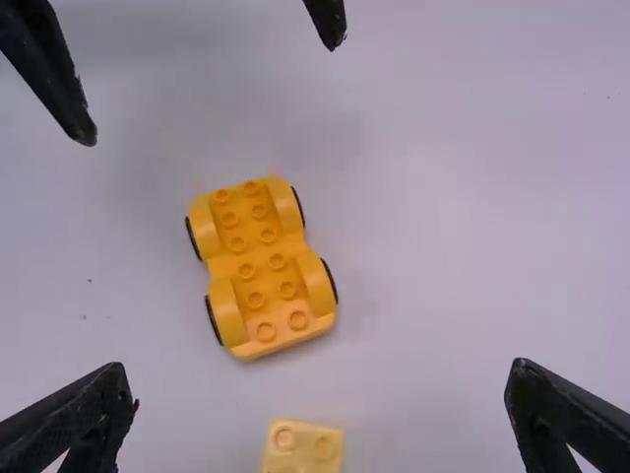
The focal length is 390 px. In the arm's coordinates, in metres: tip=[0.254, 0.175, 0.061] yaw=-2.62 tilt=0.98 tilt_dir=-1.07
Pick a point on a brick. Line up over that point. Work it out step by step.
Brick: at (303, 448)
Going straight down, the gripper lands at: (313, 421)
Offset right in the picture ≈ -0.005 m
Offset up in the picture ≈ -0.012 m
Picture right, in the arm's axes = (cos(yaw), sin(yaw)) = (cos(-2.62), sin(-2.62)) = (-0.867, -0.498)
Picture up, in the arm's axes = (-sin(yaw), cos(yaw)) = (0.498, -0.867)
Move = offset right × picture right + offset up × picture up = -0.005 × (-0.867, -0.498) + (-0.012) × (0.498, -0.867) = (-0.002, 0.013) m
Target = tip + move = (0.254, 0.175) + (-0.002, 0.013) = (0.252, 0.188) m
Distance to move = √((-0.002)² + 0.013²) = 0.013 m
Lined up before moving (within 0.02 m)? 0.013 < 0.02, so yes
